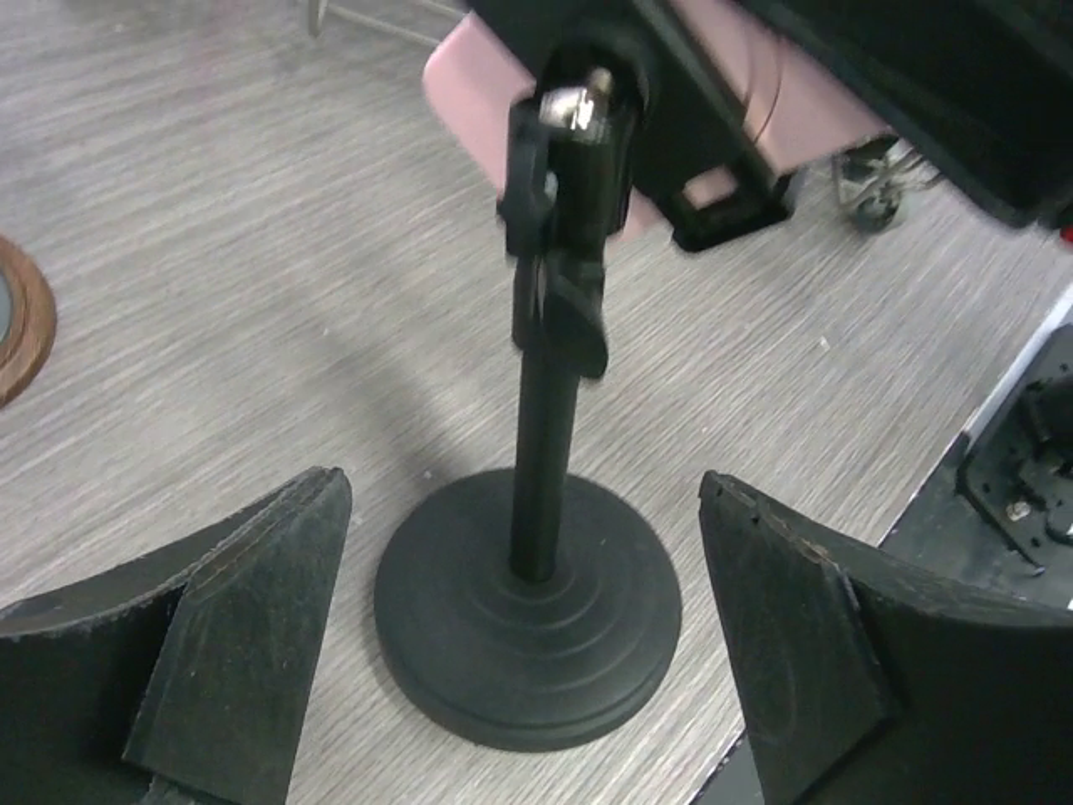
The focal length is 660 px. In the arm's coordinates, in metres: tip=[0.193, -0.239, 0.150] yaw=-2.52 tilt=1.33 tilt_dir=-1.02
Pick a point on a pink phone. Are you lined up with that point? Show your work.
Pink phone: at (802, 118)
Where the gripper would land, going straight down: (433, 579)
Gap right in the image ≈ 0.046 m
Gap up in the image ≈ 0.069 m
Image right, in the arm's axes = (cos(yaw), sin(yaw)) = (cos(-2.52), sin(-2.52)) = (-0.813, -0.582)
Image up, in the arm's axes = (-sin(yaw), cos(yaw)) = (0.582, -0.813)
Move = gap right × image right + gap up × image up = 0.046 × (-0.813, -0.582) + 0.069 × (0.582, -0.813) = (0.003, -0.083) m
Target = tip + move = (0.193, -0.239) + (0.003, -0.083) = (0.196, -0.322) m
Length of the move = √(0.003² + (-0.083)²) = 0.083 m
Lined up (within 0.02 m)? 0.083 ≥ 0.02, so no
